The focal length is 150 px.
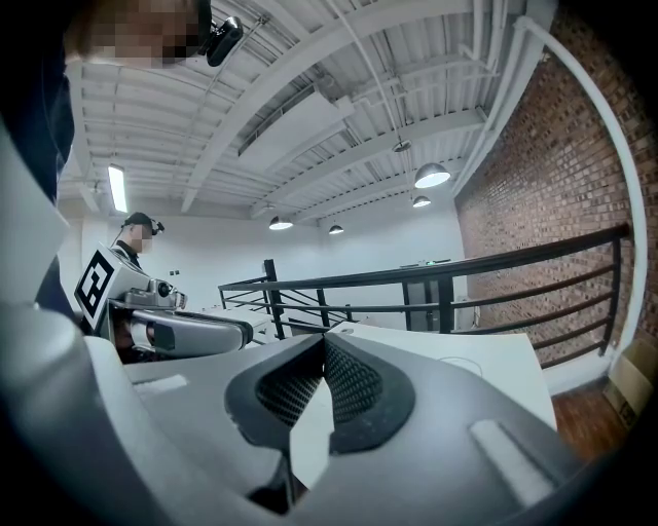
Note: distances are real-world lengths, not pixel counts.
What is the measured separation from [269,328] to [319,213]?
438.8 centimetres

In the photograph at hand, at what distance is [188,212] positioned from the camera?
109.04 inches

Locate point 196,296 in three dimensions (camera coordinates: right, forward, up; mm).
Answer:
(-2952, 2836, -854)

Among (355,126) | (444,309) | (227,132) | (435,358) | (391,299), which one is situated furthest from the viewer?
(391,299)

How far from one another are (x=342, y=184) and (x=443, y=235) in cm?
363.8

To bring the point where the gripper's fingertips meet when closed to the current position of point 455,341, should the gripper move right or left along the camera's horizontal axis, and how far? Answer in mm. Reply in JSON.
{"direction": "right", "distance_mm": 451}

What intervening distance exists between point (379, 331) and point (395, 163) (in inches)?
144.17

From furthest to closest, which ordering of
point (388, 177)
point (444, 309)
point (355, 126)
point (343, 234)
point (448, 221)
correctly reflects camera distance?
point (343, 234) → point (448, 221) → point (388, 177) → point (355, 126) → point (444, 309)

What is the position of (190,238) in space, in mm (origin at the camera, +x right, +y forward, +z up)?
(-3115, 2836, 447)

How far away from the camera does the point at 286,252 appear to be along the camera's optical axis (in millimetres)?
5061

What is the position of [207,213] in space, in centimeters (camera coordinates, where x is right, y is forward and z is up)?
(-292.3, 312.5, 110.0)

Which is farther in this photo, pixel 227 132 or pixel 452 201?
pixel 452 201

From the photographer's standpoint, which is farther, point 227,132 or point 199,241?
point 199,241

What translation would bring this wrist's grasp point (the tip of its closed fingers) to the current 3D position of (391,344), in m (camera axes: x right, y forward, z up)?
(0.245, 0.411, -0.272)

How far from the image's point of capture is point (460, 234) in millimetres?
4089

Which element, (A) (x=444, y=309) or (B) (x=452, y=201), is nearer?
(A) (x=444, y=309)

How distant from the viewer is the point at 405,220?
16.334ft

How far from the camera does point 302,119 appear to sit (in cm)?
132.0

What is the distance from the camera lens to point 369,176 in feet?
11.614

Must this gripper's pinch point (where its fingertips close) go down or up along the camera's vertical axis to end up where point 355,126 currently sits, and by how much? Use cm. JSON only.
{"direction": "up", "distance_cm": 199.5}

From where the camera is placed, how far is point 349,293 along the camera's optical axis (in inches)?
240.34

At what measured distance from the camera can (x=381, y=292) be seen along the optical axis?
541.4cm

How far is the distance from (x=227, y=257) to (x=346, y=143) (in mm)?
3666

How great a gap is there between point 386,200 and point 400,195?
0.544m

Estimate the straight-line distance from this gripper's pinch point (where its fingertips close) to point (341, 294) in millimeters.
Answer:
6354

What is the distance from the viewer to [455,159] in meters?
2.717

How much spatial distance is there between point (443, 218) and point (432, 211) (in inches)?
17.45
